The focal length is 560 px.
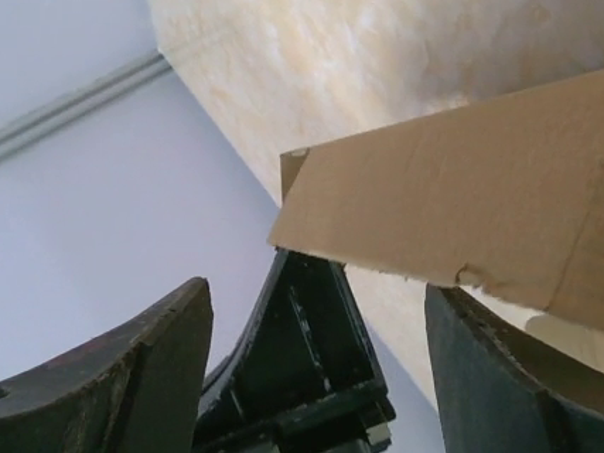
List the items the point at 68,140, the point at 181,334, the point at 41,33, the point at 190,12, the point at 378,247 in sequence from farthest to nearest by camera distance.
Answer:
1. the point at 68,140
2. the point at 41,33
3. the point at 190,12
4. the point at 378,247
5. the point at 181,334

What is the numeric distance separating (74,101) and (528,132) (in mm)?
794

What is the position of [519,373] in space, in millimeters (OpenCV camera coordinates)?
(33, 22, 83)

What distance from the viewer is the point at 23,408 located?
67 mm

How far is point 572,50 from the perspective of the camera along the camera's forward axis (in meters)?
0.222

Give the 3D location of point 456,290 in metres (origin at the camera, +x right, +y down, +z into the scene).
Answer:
(0.036, 0.015, 0.127)

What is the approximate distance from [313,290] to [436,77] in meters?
0.149

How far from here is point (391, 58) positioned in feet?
1.104

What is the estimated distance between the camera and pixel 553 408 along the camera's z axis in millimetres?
67

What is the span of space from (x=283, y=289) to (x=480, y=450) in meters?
0.155

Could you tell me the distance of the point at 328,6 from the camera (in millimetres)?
362

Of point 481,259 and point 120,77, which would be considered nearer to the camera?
point 481,259

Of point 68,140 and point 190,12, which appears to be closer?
point 190,12

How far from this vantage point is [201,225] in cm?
79.7

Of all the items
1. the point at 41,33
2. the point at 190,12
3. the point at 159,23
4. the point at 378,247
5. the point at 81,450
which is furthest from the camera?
the point at 159,23

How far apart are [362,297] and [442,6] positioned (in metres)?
0.452

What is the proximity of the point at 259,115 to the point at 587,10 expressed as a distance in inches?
17.14

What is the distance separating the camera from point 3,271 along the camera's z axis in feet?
2.469

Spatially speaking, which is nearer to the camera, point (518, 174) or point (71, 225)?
point (518, 174)

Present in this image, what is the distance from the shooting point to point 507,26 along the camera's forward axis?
0.245 meters

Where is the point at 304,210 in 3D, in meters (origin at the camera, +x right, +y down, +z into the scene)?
(0.001, -0.007, 0.229)

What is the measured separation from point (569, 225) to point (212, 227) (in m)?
0.715

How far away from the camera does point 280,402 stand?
0.240 metres
